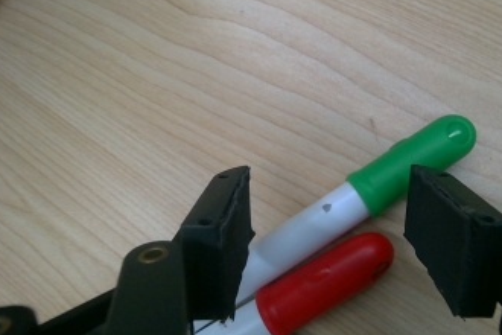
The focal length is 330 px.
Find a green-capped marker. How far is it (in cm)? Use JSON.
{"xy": [405, 162], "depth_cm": 11.2}
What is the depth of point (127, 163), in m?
0.135
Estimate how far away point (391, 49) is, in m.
0.135
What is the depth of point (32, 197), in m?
0.135
